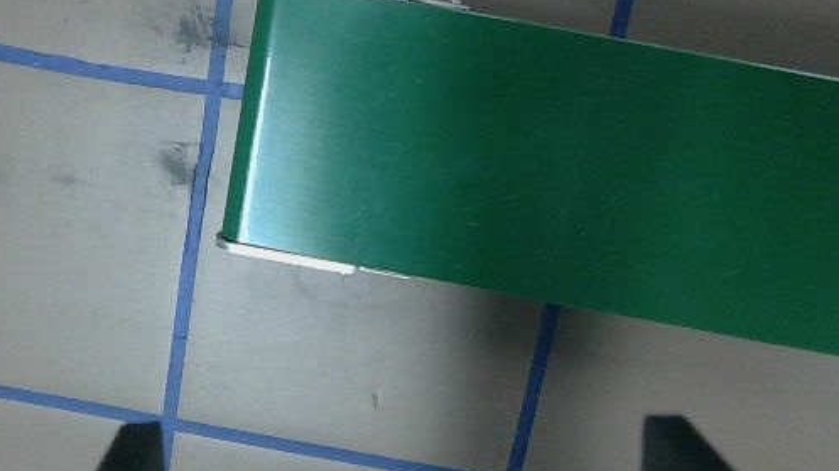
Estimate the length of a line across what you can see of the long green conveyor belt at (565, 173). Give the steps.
Real span ≈ 14.6 cm
Opposite edges: (543, 300), (589, 35)
Apparent span = √((589 - 543)² + (300 - 35)²) = 269 px
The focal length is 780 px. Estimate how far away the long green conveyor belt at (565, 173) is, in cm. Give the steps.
Depth = focal length × real span / apparent span = 780 × 14.6 / 269 = 42.3 cm
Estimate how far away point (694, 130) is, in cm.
41.2
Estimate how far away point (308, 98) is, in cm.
42.3
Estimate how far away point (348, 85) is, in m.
0.420
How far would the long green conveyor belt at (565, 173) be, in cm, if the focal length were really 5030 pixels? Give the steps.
Depth = focal length × real span / apparent span = 5030 × 14.6 / 269 = 273.0 cm
